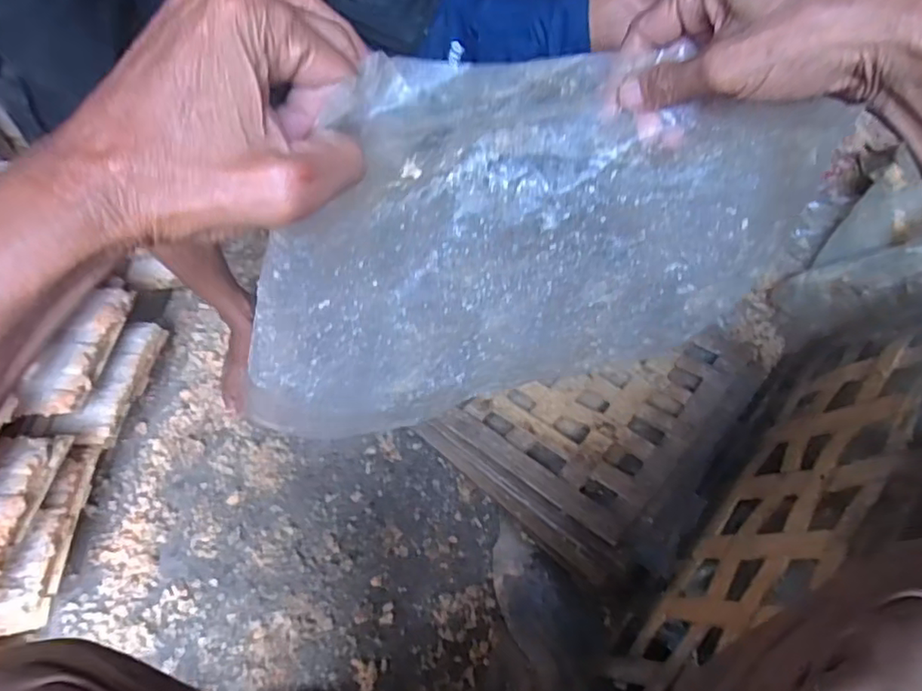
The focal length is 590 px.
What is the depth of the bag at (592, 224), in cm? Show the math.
Endpoints: (268, 239), (789, 235)
Real span ≈ 37.2 cm
Span in the image = √((789 - 268)² + (239 - 235)²) = 521 px
Distance from the camera = focal length × real span / span in the image = 590 × 37.2 / 521 = 42.1 cm
